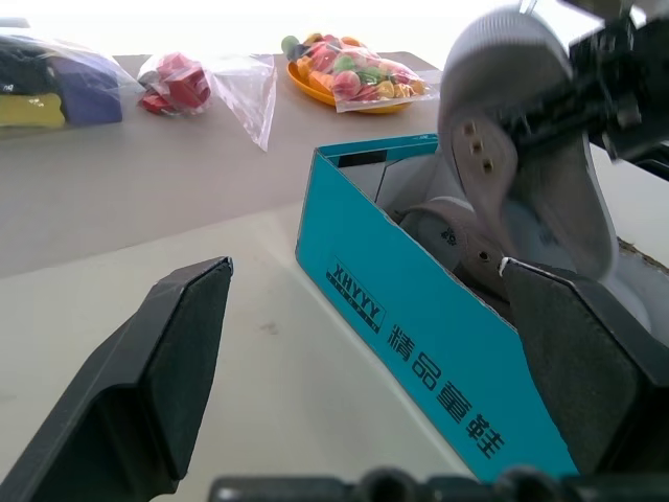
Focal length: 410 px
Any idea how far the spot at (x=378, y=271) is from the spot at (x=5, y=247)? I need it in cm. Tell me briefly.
The distance of the spot at (x=378, y=271) from the spot at (x=5, y=247) is about 25.6 centimeters.
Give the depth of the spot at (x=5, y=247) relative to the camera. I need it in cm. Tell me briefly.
Along the camera's viewing axis, the spot at (x=5, y=247) is 28.0 centimeters out.
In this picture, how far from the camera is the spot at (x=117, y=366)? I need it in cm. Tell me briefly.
The spot at (x=117, y=366) appears at a camera distance of 6.1 centimeters.
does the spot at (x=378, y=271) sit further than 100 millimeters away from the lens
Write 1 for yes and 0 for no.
1
